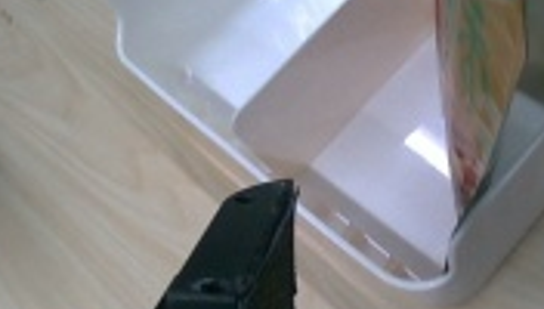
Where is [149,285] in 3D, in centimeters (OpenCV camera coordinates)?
(-5.9, 6.5, 34.2)

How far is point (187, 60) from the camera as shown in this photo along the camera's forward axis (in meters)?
0.391

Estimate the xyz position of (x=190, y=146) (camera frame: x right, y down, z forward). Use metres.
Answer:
(-0.043, -0.004, 0.374)

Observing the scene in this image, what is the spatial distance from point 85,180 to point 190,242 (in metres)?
0.084

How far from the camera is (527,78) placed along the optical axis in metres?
0.305

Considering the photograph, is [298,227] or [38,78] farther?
[38,78]

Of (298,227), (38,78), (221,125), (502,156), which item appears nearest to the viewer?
(502,156)

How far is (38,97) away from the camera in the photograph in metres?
0.443

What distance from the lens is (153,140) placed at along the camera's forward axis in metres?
0.387

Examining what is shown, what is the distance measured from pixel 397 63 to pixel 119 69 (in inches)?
7.04

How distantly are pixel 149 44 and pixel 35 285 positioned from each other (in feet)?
0.462

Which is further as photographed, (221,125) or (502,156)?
(221,125)

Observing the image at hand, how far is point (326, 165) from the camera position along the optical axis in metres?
0.329

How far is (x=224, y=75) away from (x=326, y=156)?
0.088 m

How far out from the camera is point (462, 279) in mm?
236

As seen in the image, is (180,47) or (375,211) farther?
(180,47)

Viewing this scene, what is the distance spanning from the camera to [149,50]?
1.217 feet

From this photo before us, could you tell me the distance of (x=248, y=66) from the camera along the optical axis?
0.383 metres

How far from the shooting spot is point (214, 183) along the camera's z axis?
14.02 inches

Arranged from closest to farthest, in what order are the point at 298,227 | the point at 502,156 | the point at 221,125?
the point at 502,156 → the point at 298,227 → the point at 221,125

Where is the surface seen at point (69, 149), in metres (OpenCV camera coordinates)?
(-0.115, -0.002, 0.409)

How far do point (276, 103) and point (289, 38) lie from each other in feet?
0.316
